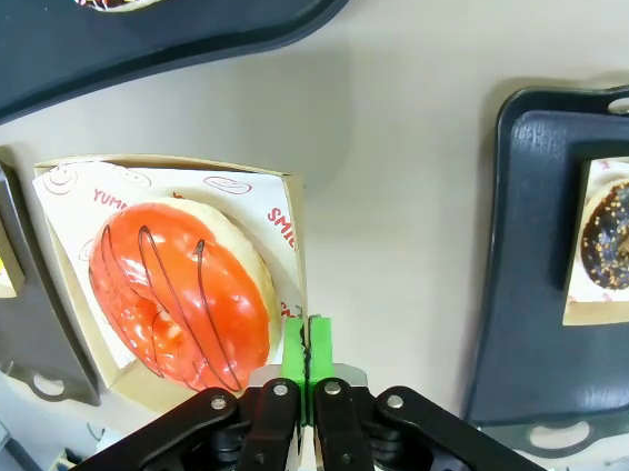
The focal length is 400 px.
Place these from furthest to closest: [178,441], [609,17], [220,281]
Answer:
1. [609,17]
2. [220,281]
3. [178,441]

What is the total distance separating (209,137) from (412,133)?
16.4cm

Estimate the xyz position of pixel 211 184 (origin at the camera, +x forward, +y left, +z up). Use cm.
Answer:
(12.9, 3.4, 1.7)

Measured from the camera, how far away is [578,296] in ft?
0.936

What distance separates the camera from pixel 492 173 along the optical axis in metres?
0.292

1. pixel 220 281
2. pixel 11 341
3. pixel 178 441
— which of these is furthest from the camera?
pixel 11 341

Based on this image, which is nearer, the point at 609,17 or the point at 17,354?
the point at 609,17

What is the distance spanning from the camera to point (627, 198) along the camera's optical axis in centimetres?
24.0

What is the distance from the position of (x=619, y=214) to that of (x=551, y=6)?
6.47 inches

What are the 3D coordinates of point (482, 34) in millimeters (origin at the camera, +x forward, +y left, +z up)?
(250, -122, 144)

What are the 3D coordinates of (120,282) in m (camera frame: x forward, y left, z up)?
(0.136, 0.071, -0.017)

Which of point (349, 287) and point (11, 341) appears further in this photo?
point (11, 341)

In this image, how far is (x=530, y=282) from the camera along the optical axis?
0.321 metres

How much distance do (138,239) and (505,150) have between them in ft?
0.838

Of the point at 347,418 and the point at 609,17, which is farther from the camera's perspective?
the point at 609,17

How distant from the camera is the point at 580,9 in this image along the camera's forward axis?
0.222m

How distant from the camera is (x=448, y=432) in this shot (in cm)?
8.4

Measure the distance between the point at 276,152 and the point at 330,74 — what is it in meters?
0.076

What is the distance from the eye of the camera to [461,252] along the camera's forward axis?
32.6 centimetres

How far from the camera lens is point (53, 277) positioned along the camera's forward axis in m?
0.435

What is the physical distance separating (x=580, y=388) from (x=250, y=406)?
0.430 m

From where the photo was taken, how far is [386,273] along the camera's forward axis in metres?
0.347

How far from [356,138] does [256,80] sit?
90mm
